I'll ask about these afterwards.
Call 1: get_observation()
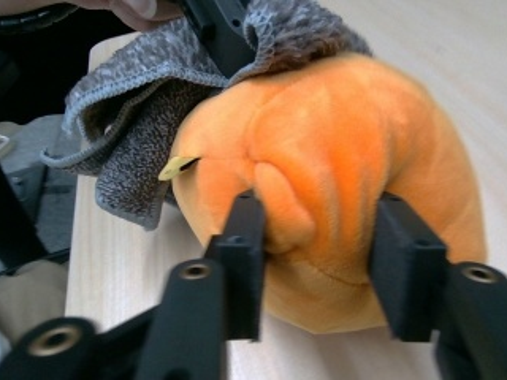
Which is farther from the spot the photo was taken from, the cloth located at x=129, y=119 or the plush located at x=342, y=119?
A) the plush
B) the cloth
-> B
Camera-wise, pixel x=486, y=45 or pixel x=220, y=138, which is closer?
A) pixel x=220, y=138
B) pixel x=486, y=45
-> A
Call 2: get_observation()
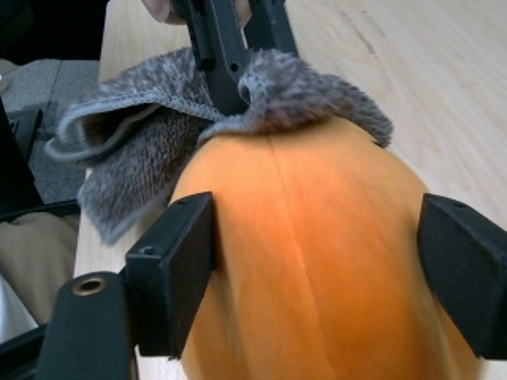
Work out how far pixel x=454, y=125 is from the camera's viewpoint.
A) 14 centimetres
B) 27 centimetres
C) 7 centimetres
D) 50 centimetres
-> B
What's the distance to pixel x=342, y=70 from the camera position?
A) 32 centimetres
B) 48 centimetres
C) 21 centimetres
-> A
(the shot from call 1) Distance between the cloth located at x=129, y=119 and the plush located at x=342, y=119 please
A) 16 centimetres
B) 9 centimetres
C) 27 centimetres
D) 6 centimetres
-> B
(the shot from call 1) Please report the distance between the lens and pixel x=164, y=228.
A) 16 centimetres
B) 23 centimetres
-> B
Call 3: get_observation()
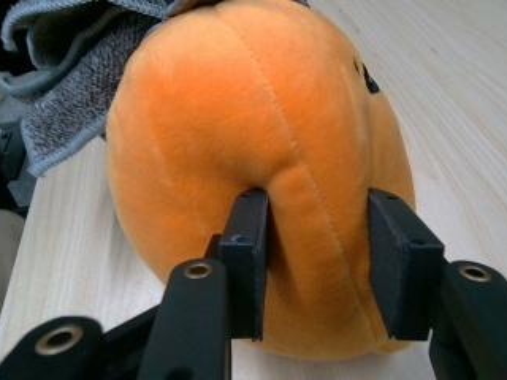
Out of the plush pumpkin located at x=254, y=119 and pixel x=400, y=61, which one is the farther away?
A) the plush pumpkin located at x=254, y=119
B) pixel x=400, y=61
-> B
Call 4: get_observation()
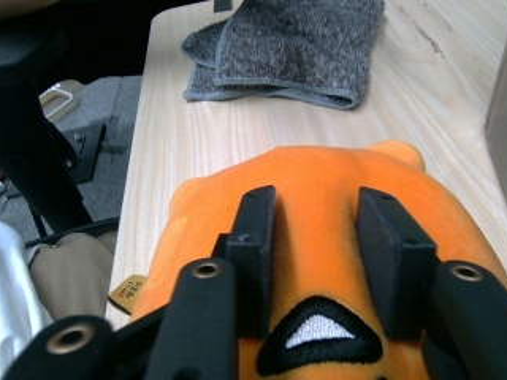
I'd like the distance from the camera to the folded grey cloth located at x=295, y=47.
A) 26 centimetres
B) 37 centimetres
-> A
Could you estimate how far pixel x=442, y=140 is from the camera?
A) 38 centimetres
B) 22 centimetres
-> B
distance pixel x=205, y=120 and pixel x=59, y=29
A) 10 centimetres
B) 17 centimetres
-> B
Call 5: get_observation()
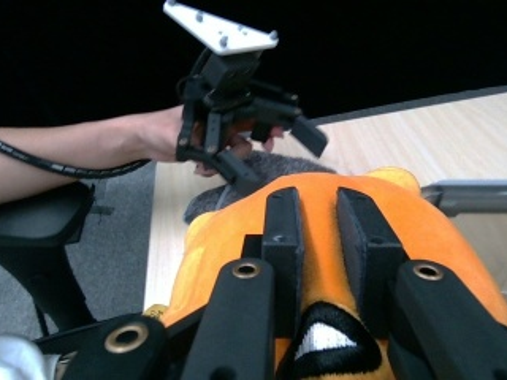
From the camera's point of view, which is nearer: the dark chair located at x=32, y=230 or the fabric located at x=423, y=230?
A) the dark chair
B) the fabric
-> B
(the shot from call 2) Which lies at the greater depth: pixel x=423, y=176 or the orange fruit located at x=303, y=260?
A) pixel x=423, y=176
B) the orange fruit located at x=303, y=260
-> A
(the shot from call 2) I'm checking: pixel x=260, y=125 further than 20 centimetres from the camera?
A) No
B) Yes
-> A
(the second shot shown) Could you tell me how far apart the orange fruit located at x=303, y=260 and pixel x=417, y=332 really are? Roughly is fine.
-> 3 centimetres.
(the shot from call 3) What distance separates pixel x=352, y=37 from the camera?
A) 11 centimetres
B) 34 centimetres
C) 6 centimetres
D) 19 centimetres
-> B
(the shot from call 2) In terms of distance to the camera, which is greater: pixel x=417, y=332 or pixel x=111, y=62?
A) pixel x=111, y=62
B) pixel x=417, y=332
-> A
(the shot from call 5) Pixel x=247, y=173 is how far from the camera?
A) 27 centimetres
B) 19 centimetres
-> A
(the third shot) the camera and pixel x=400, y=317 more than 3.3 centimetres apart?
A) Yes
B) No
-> A
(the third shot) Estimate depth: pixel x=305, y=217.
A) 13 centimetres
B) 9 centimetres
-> B
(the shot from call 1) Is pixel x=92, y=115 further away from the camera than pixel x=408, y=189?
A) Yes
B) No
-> A
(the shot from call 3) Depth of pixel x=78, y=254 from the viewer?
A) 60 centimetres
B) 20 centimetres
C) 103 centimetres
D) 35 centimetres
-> B
